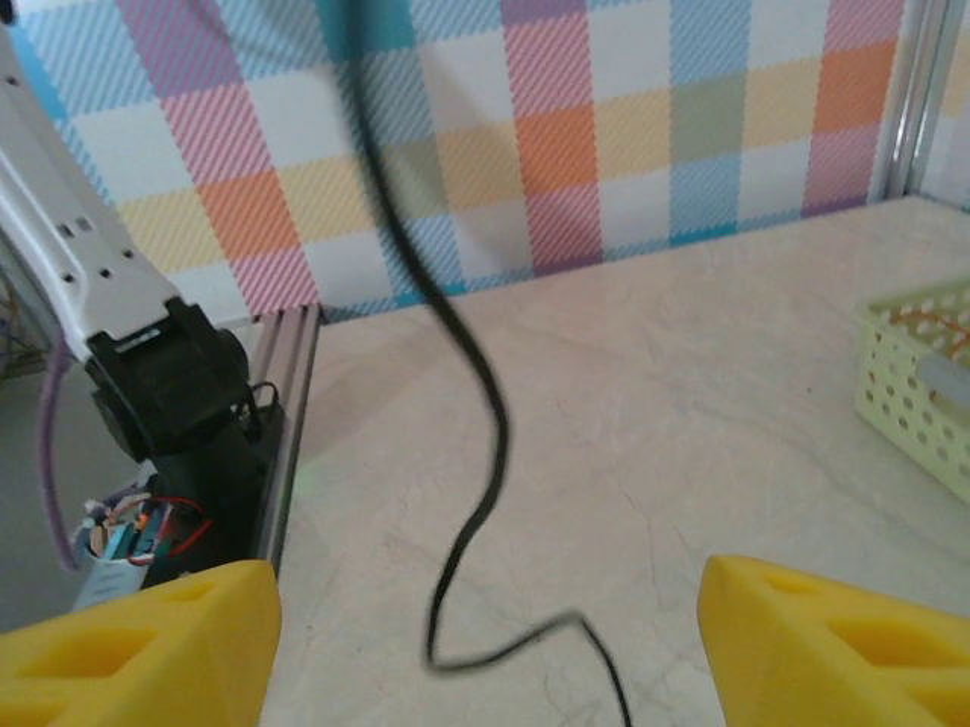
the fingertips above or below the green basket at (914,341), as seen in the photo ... below
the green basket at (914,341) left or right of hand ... right
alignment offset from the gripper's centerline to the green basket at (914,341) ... right 24.2 cm / down 6.1 cm
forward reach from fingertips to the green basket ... 23.6 cm
